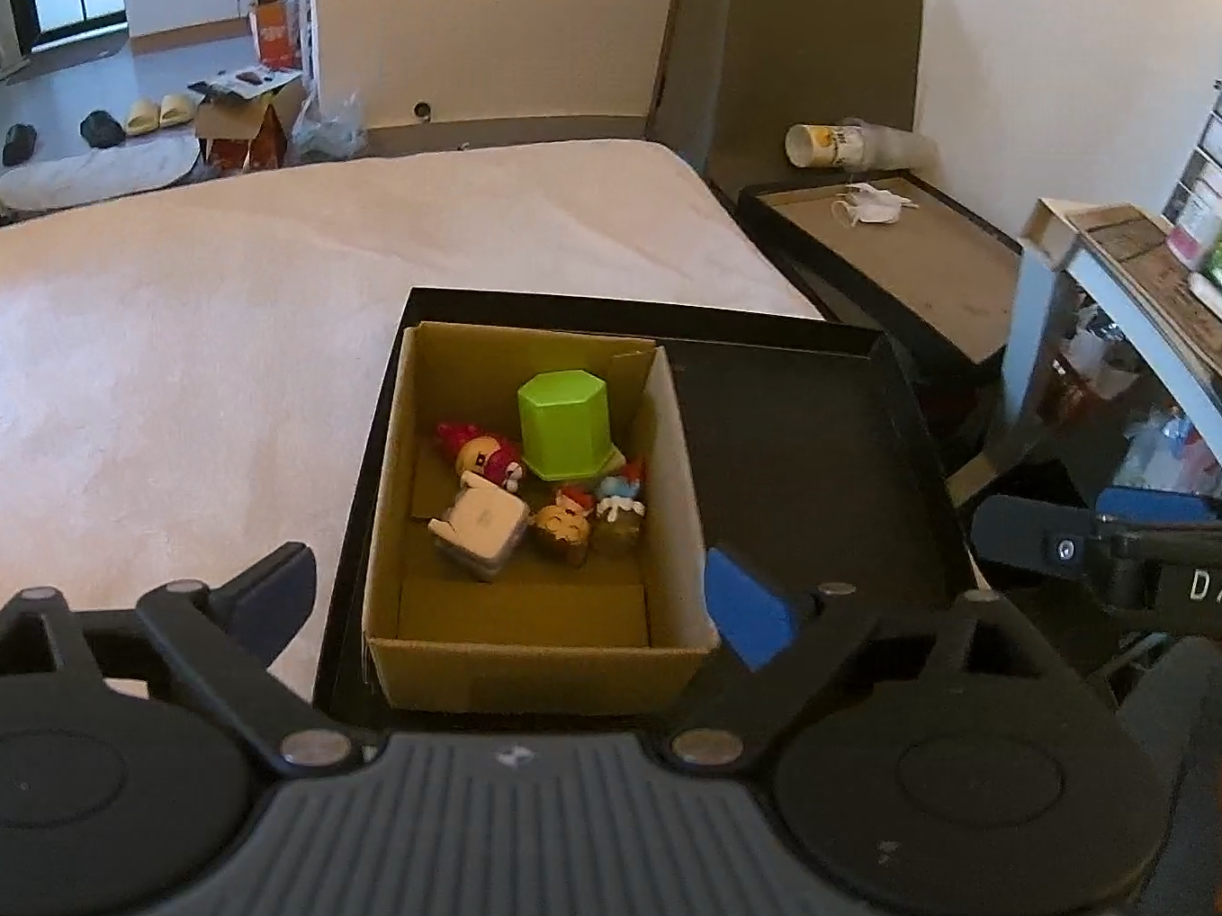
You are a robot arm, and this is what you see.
For someone facing the camera, would it be right to tell them the face mask is on their right compared to the white plug adapter? Answer: no
Sliding the camera sideways to centre the face mask, which way should it move, left or right? Answer: right
If this scene were split into depth-ordered layers for compositing, would the layer for the red-haired figurine located at [486, 456] sit above the layer for the face mask? Answer: yes
Would the blue-white figurine located at [623, 500] need a longer hook than the face mask to pull it in to the camera? Answer: no
If I add a logo on one half, which half makes it overlap the part of the dark framed board located at [900, 240], right or left? Answer: right
